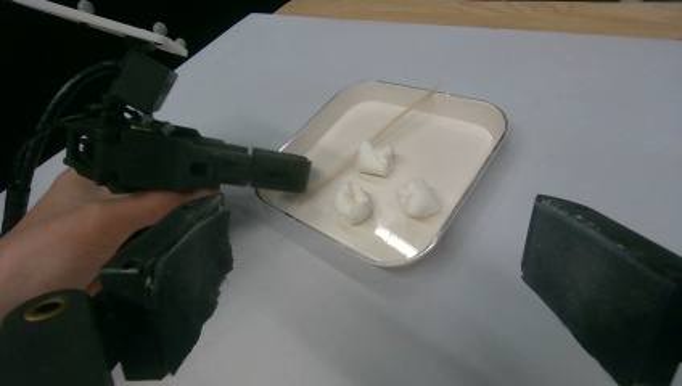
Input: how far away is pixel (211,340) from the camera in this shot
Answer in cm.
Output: Around 21.6 centimeters
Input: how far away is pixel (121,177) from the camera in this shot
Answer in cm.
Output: Around 18.5 centimeters
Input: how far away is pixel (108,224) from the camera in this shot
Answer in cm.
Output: Around 18.0 centimeters
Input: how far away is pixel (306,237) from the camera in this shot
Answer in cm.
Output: Around 24.6 centimeters
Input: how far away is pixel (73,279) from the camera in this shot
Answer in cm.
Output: Around 17.4 centimeters
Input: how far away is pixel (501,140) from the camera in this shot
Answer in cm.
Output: Around 22.6 centimeters
